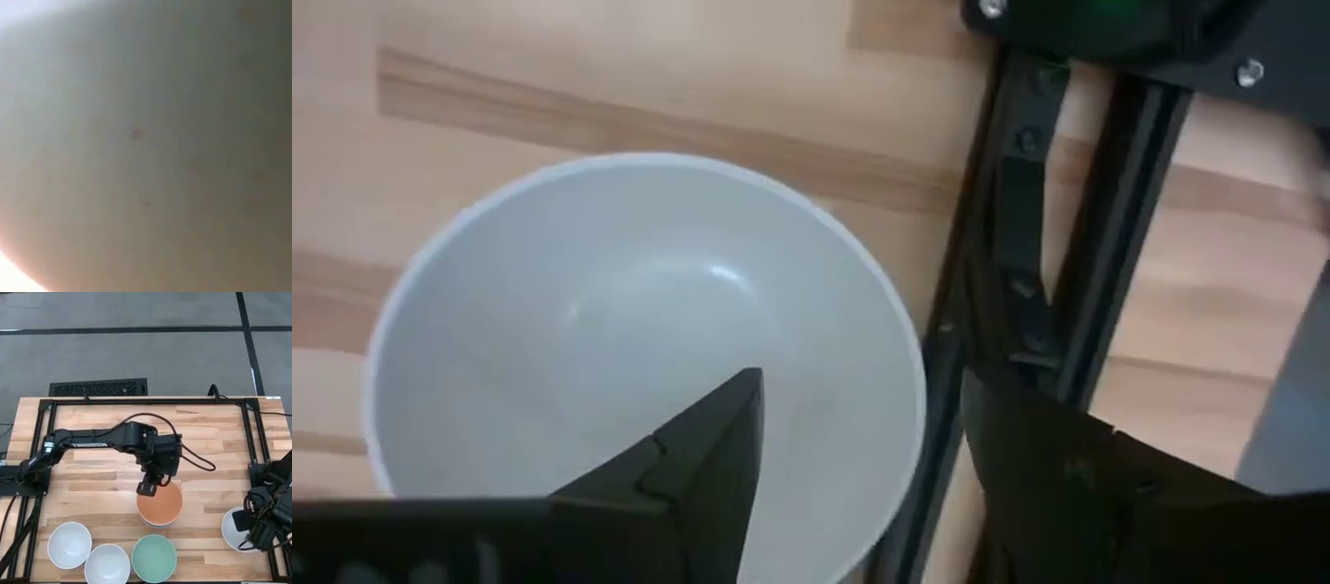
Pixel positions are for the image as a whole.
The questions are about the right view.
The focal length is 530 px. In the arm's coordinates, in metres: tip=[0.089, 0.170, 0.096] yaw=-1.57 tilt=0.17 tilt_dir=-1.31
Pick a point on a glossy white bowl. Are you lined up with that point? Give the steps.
Glossy white bowl: pixel (619, 325)
Where the gripper would land: (807, 283)
Error right in the image ≈ -0.068 m
Error up in the image ≈ -0.021 m
Image right, in the arm's axes = (cos(yaw), sin(yaw)) = (cos(-1.57), sin(-1.57)) = (0.001, -1.000)
Image up, in the arm's axes = (-sin(yaw), cos(yaw)) = (1.000, 0.001)
Move = error right * image right + error up * image up = -0.068 * (0.001, -1.000) + (-0.021) * (1.000, 0.001) = (-0.021, 0.068) m
Goal = tip + move = (0.089, 0.170) + (-0.021, 0.068) = (0.068, 0.238) m
Distance to move = sqrt((-0.021)^2 + 0.068^2) = 0.071 m
Lined up (within 0.02 m)? 0.071 >= 0.02, so no
